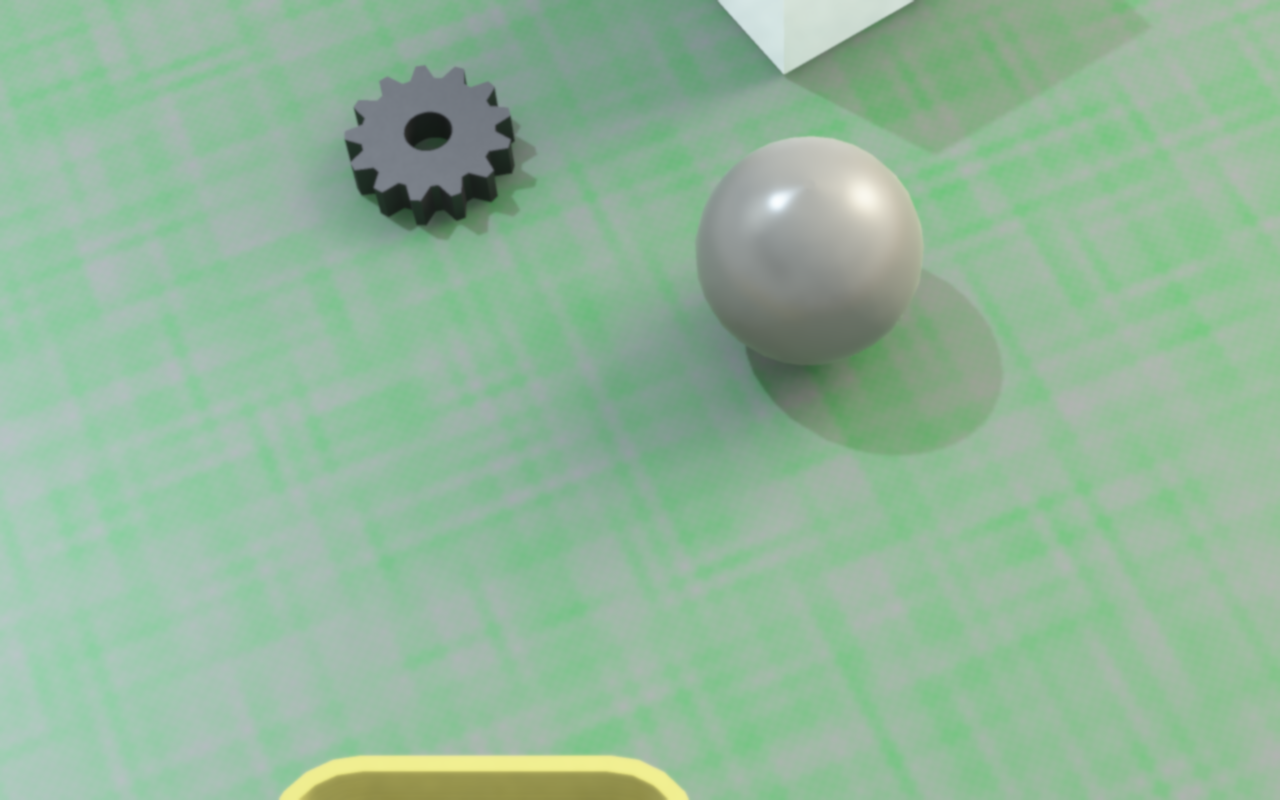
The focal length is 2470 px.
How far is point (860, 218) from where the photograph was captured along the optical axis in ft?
1.459

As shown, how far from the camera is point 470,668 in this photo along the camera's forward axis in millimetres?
448

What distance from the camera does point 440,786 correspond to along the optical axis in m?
0.414

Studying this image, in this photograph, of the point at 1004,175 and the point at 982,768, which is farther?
the point at 1004,175

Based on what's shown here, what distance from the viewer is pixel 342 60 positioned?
521mm

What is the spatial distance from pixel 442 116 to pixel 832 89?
0.081 m

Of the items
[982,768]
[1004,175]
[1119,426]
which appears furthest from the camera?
[1004,175]

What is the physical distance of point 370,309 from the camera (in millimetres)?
488

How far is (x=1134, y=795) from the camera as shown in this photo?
0.428m

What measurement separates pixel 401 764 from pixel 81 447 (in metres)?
0.108

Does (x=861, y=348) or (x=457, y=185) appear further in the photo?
(x=457, y=185)

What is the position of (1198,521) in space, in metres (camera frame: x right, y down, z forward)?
(0.103, 0.022, 0.455)

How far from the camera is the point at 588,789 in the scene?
1.359 feet

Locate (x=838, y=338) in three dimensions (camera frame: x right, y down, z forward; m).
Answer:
(0.036, -0.011, 0.452)

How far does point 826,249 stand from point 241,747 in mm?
138

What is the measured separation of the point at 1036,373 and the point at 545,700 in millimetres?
114

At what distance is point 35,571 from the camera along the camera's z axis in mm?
463
